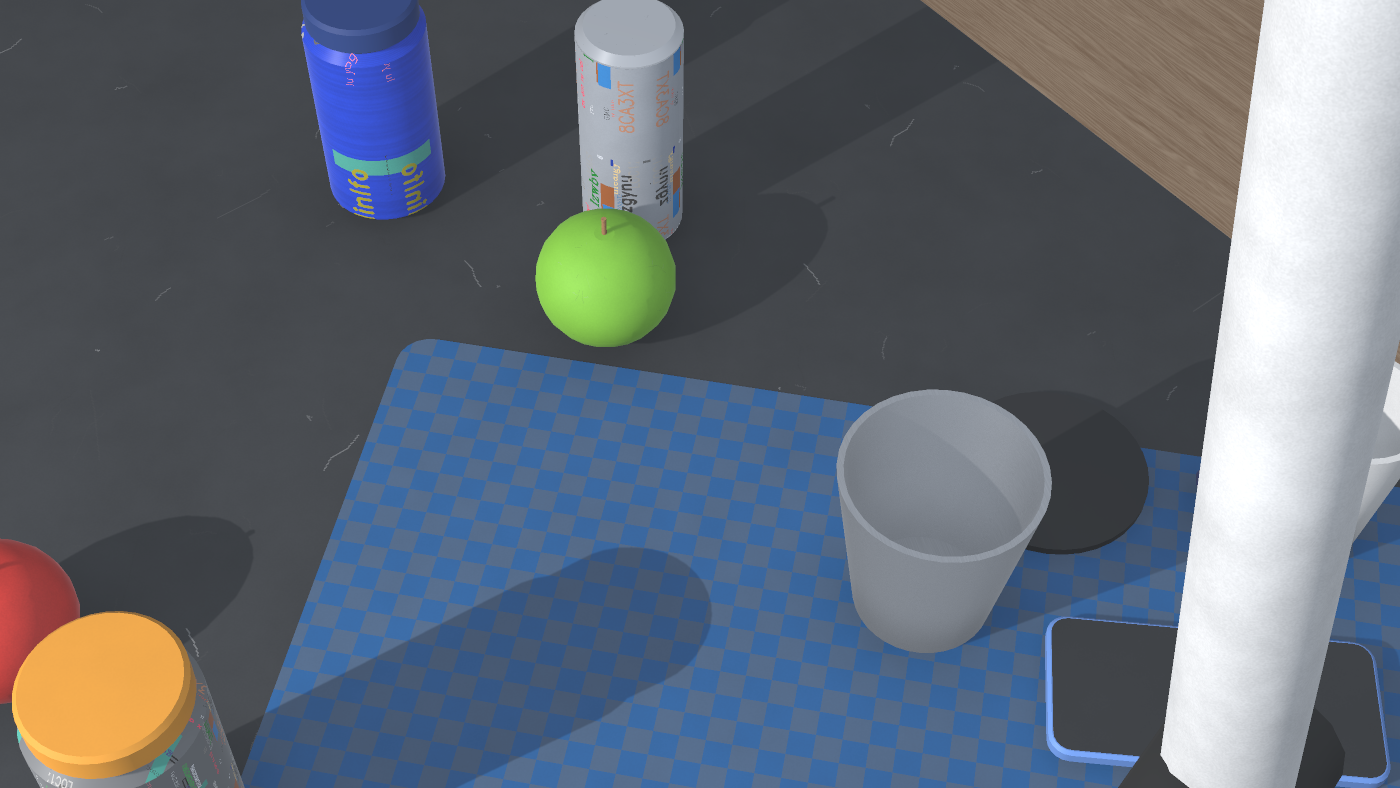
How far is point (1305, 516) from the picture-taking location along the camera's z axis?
51.7cm

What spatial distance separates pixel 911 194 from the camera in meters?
1.052

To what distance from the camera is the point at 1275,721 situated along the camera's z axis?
1.931 ft

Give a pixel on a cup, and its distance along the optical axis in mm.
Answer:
[938, 505], 889 mm

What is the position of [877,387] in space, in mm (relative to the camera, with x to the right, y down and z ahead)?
(89, -3, 967)

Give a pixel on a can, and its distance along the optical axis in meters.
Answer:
[631, 109], 0.941 meters

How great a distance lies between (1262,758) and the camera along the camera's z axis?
0.602m

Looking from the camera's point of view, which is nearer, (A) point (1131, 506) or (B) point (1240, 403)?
(B) point (1240, 403)

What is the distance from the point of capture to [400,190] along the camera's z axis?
3.322ft

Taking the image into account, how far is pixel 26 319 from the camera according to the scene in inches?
38.87

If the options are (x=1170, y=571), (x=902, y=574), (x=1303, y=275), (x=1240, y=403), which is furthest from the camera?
(x=1170, y=571)

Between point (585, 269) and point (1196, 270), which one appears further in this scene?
point (1196, 270)

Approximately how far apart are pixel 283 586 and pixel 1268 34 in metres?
0.584

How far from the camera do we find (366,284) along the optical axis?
3.299 ft

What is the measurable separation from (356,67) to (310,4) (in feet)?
0.124

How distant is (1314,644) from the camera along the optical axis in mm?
565

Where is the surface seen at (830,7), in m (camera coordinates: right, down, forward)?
(0.078, -0.230, 1.148)

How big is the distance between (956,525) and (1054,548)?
0.049 meters

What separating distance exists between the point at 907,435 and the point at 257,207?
395 millimetres
